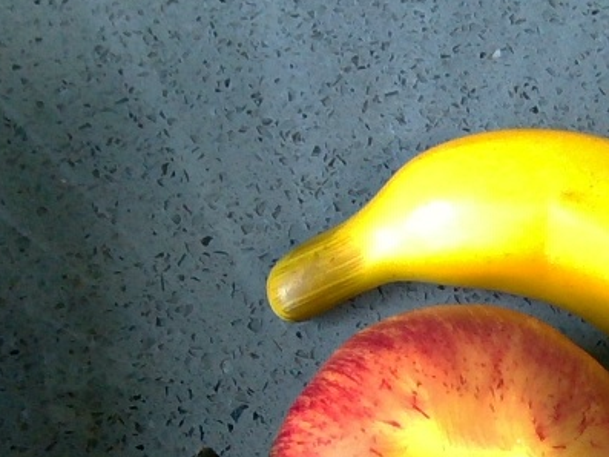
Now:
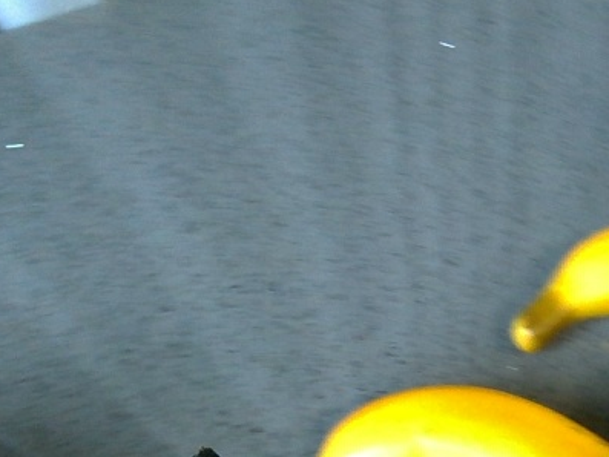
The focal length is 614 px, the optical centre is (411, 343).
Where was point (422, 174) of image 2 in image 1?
out of view
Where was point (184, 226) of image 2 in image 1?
out of view
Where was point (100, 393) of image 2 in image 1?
[93, 17]
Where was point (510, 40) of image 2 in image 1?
out of view
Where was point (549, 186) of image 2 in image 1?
out of view
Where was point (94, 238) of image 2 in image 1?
out of view
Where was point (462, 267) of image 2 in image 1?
out of view
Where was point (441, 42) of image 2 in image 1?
out of view
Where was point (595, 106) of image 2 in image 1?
out of view
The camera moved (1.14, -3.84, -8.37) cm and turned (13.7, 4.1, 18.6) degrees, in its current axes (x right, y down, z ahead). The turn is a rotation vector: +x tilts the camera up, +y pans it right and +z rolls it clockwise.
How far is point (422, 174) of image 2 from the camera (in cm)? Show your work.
Same point in image 1: out of view, so can't triangulate
Estimated depth ~ 33.2 cm
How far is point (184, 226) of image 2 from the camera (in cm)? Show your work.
Same point in image 1: out of view, so can't triangulate
Estimated depth ~ 31.8 cm
